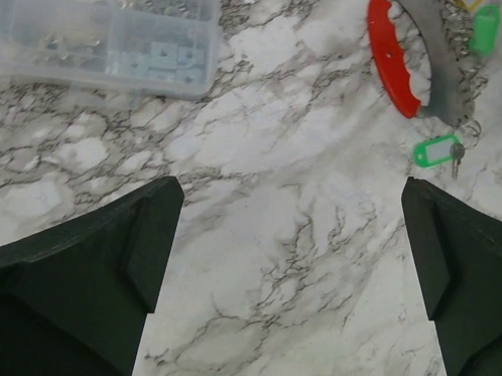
Q: Does a 0.036 meters opening suffice to grasp the green-tagged key near (488, 17) across its width? True or false?
A: true
Q: I'd like the distance from the camera to the green-tagged key near (488, 17). A rough figure will do.
A: 0.37 meters
